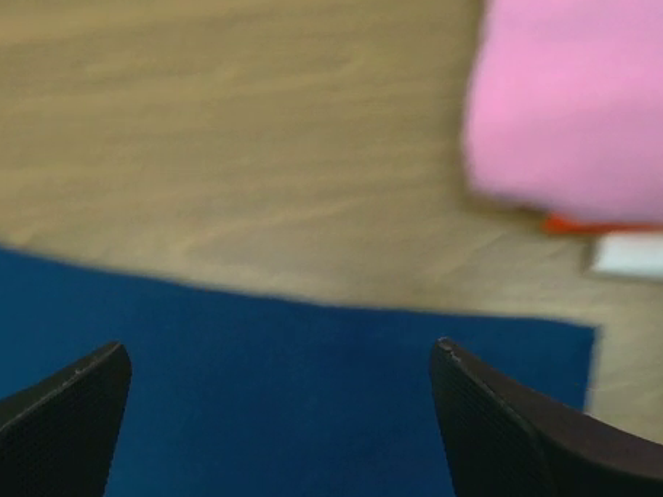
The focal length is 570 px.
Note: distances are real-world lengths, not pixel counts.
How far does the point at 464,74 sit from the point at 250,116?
0.106m

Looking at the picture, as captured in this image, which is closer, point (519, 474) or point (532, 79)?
point (519, 474)

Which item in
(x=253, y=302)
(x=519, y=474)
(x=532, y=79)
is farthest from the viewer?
(x=253, y=302)

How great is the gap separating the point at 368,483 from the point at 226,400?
0.255 feet

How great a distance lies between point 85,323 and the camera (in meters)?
0.293

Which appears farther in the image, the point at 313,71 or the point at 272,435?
the point at 313,71

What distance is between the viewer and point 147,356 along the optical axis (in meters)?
0.284

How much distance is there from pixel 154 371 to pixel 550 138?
208 millimetres

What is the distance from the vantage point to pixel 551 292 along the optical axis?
25.5 cm

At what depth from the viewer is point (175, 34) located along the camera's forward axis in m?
0.309

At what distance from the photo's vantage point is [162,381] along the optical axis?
0.918 feet

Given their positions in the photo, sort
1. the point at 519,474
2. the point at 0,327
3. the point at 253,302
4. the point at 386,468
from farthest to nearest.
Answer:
the point at 0,327 > the point at 253,302 > the point at 386,468 > the point at 519,474

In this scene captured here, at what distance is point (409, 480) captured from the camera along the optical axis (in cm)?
25.2

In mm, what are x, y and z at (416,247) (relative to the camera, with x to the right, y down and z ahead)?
(39, 0, 269)

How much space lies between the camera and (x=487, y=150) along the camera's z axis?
0.724 ft

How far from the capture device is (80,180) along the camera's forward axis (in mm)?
309

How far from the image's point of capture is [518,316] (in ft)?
0.840

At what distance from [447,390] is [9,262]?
0.891 feet

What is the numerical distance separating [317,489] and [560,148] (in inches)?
6.98

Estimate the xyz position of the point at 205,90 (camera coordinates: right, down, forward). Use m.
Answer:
(-0.066, -0.083, 0.301)

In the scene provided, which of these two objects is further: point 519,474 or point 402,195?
point 402,195

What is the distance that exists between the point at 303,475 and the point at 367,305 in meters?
0.085

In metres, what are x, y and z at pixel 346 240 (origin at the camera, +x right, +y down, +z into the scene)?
(0.007, -0.004, 0.276)
